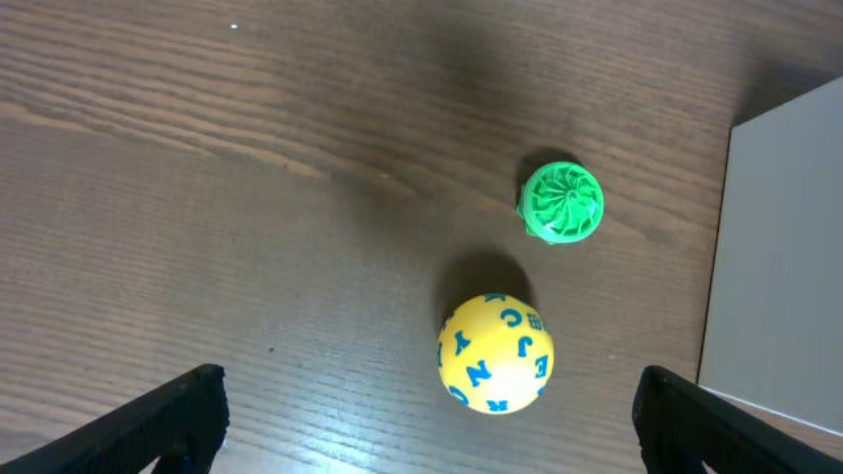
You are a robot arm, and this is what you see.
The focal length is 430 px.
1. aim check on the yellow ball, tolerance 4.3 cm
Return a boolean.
false
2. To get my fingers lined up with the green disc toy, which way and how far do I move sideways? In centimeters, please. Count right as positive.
8.4
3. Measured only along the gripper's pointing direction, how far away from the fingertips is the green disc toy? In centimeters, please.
17.6
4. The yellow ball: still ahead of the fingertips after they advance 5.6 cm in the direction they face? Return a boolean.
true
